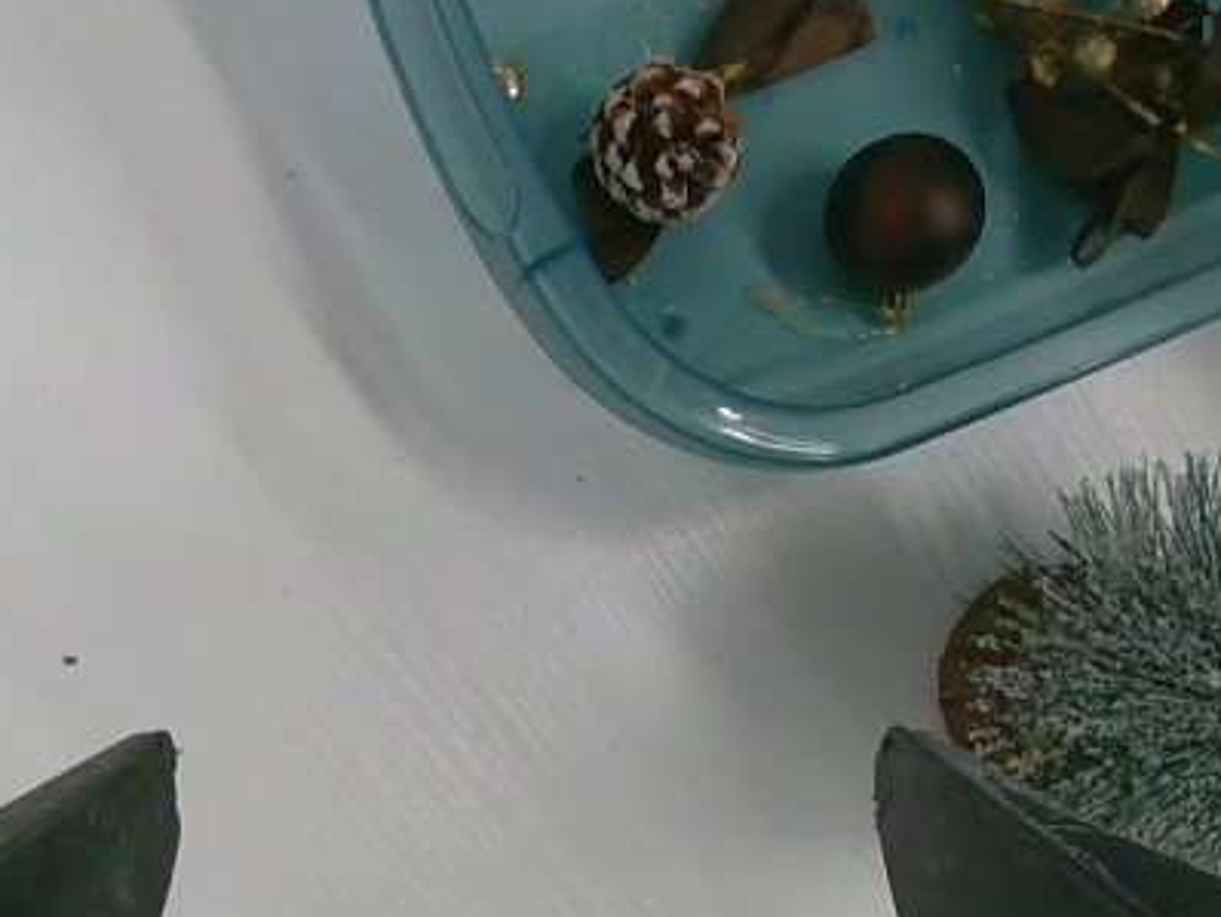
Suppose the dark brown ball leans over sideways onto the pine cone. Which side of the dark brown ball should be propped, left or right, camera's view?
left
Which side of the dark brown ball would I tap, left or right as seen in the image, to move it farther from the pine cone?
left
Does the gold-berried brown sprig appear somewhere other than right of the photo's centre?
no
